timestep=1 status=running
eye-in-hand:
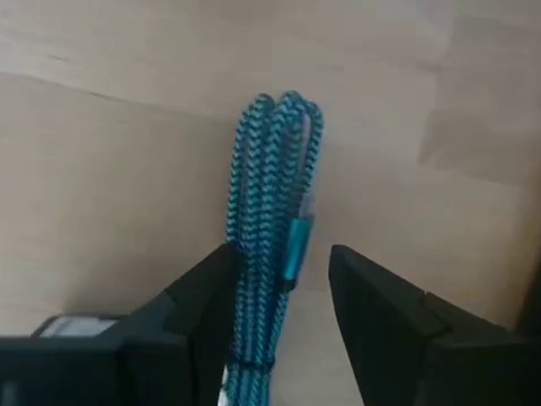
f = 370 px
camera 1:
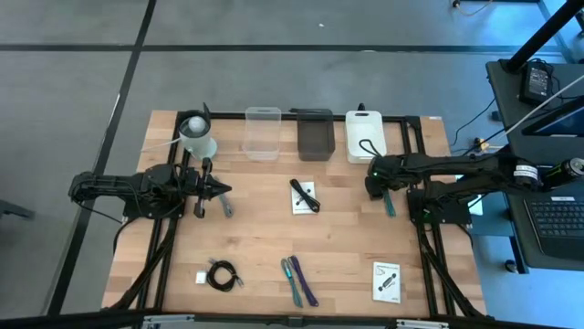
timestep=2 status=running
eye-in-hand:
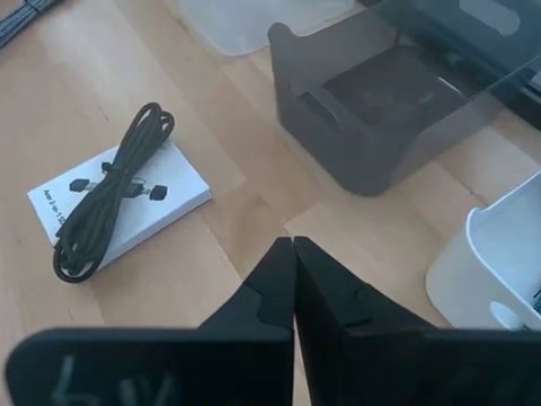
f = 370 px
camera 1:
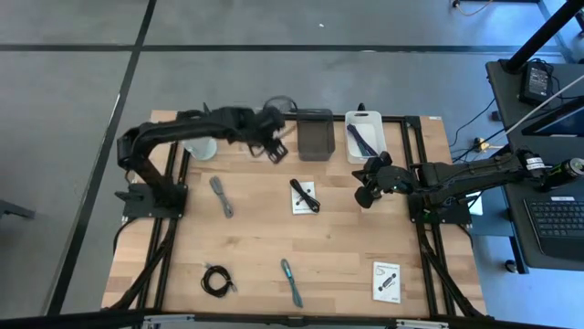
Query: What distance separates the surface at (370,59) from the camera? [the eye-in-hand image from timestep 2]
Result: From where the picture was taken, the surface at (370,59) is about 376 mm away.
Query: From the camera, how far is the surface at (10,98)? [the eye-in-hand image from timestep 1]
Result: Seen from the camera, the surface at (10,98) lies at a depth of 100 mm.
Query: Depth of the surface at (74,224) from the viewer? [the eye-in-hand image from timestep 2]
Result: The surface at (74,224) lies at roughly 232 mm from the camera.
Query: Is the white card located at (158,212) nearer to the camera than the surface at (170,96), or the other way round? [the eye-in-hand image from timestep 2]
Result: Of the two, the surface at (170,96) and the white card located at (158,212), the one nearest the camera is the white card located at (158,212).
